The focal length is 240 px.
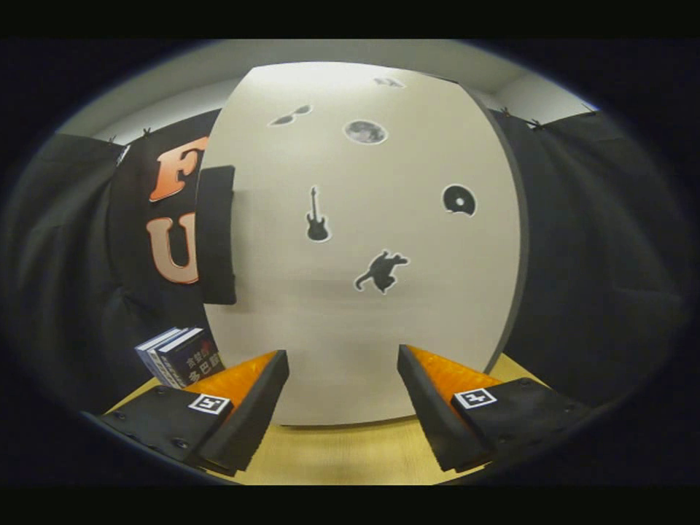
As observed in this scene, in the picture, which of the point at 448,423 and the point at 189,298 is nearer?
the point at 448,423

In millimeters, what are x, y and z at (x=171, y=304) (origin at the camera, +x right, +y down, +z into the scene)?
(-621, 161, 654)

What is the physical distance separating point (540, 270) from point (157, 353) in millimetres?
1250

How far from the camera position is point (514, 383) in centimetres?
7.7

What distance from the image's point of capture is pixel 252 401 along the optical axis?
0.281 ft

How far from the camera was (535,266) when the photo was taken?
753 millimetres

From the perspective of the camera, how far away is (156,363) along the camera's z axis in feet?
1.094

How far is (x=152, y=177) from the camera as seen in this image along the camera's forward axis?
60.5 cm

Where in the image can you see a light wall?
(306,55)

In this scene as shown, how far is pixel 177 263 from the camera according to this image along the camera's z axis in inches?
25.12

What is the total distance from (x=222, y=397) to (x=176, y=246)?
75.7 cm

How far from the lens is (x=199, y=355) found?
420 millimetres

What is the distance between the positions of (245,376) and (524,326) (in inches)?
41.16

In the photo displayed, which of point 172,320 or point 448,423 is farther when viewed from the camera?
point 172,320

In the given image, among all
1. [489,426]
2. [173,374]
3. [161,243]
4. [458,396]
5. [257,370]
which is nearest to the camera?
[489,426]

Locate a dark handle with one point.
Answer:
(216,233)

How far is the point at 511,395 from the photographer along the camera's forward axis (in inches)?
2.69

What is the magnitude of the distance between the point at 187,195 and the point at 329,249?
27.18 inches

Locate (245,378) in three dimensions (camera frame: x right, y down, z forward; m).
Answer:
(-0.057, 0.072, 0.107)
